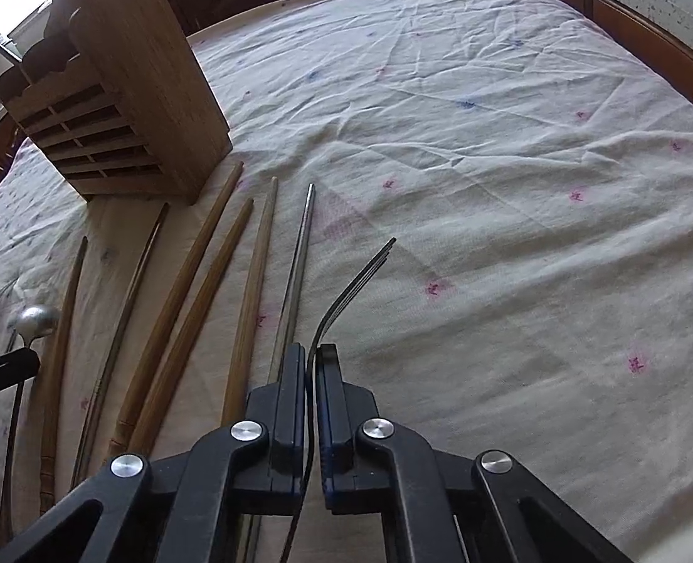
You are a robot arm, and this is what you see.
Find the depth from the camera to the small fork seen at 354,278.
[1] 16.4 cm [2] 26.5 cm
[1]
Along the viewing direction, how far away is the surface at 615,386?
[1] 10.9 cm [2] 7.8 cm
[1]
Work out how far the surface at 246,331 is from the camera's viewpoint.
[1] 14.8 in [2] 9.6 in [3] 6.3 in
[3]
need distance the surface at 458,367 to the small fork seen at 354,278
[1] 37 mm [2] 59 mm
[2]
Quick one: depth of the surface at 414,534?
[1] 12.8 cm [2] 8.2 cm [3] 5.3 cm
[3]
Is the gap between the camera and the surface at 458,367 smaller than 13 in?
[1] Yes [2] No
[1]
